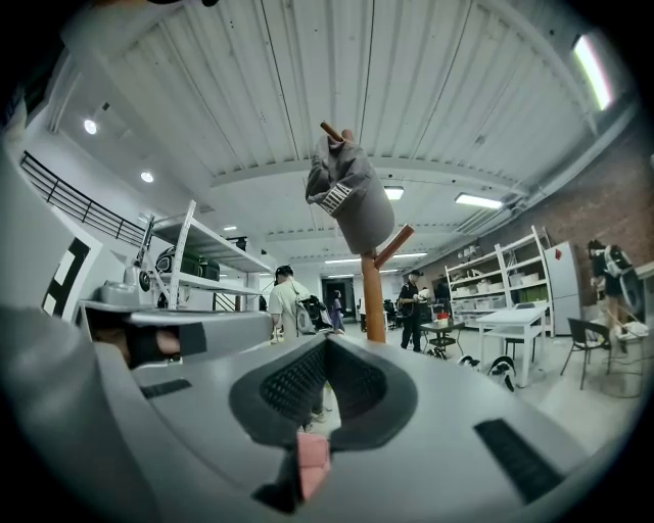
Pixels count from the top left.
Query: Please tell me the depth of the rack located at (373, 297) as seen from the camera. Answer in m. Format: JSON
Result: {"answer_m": 0.25}
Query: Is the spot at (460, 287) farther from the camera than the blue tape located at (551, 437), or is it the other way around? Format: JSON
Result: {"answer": null}
